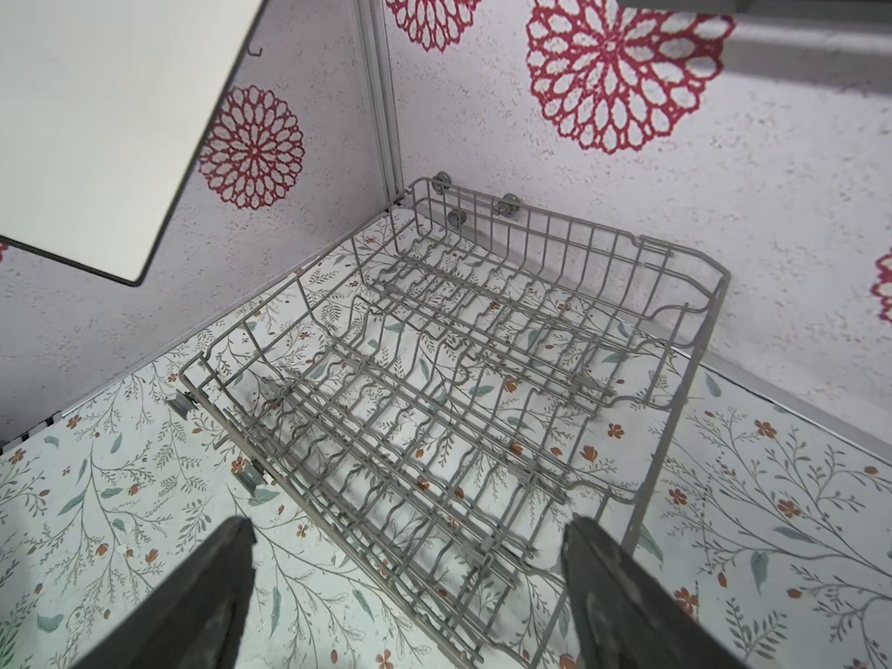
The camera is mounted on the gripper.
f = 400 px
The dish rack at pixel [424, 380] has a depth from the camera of 49.3 centimeters.
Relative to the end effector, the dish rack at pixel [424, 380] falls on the right.
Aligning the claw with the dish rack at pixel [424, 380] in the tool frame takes 2.2 centimeters right and 20.4 centimeters down.
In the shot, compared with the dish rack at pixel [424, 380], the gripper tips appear lower.
